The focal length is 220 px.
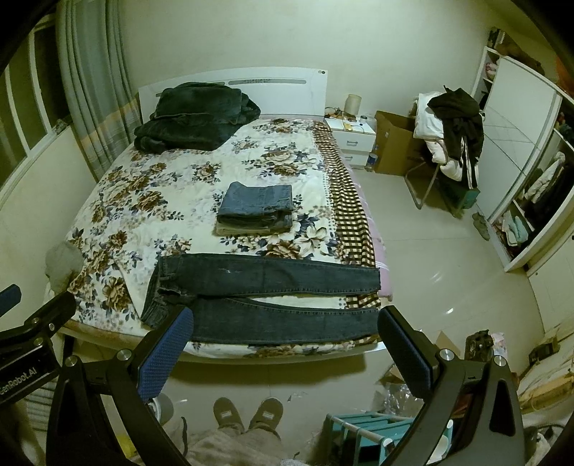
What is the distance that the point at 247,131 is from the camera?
57.39 inches

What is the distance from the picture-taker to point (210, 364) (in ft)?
3.041

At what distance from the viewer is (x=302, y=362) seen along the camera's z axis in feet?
3.213

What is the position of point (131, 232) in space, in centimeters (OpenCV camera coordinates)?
(-72.8, -3.7, 83.6)

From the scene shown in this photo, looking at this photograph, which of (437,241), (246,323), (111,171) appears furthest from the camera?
(437,241)

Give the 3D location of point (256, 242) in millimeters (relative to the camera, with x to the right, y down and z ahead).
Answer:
(-117, 10, 843)

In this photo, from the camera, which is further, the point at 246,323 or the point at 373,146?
the point at 373,146

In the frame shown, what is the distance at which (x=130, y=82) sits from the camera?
1.227 m

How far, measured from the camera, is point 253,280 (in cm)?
75.3

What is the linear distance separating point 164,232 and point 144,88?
1661mm

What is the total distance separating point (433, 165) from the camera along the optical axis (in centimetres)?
160.0

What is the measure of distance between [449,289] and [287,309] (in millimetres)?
1349

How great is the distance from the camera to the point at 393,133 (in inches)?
65.35

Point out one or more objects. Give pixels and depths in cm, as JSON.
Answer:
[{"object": "clothes-laden chair", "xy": [452, 136], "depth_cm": 122.0}]

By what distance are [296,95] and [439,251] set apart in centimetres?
180.3

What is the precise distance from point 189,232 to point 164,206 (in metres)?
0.240

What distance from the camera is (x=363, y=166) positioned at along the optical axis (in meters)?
2.007

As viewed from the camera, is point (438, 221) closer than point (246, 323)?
No
